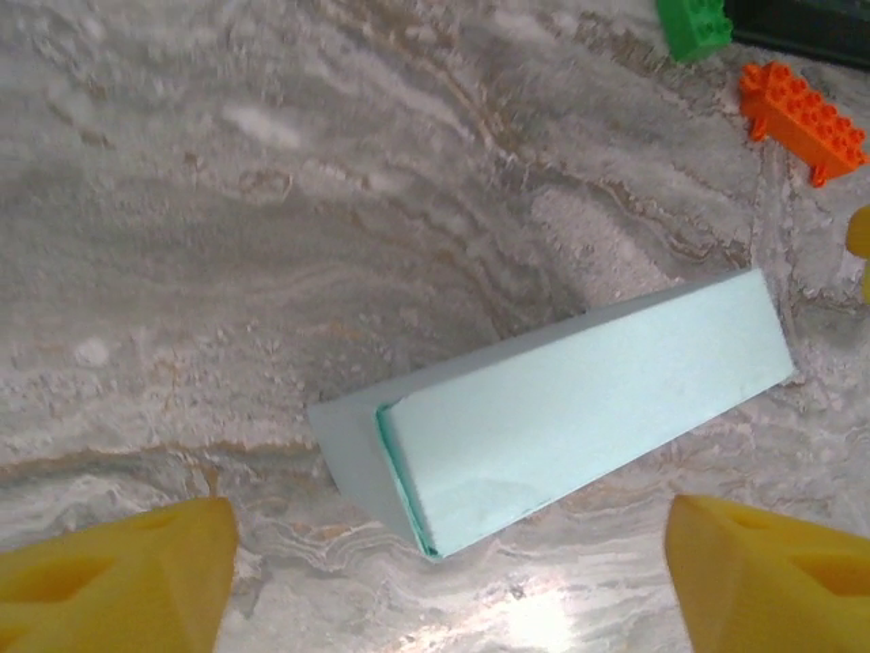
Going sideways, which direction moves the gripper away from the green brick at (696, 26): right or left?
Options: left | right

left

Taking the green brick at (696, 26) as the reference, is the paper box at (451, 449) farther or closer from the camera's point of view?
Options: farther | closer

closer

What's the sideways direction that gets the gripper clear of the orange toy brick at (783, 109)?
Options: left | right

left

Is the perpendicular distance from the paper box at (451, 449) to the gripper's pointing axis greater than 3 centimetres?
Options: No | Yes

No

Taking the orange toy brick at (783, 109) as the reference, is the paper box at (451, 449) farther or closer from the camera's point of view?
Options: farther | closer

closer

